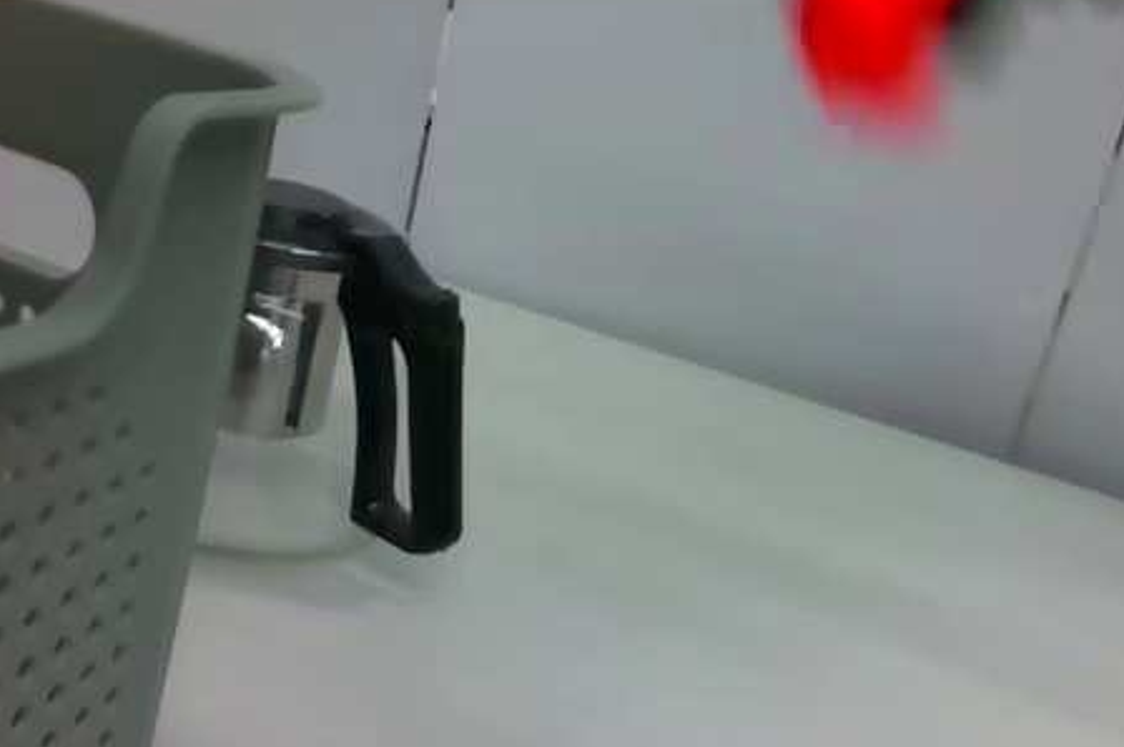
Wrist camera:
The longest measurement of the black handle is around 10.7 cm.
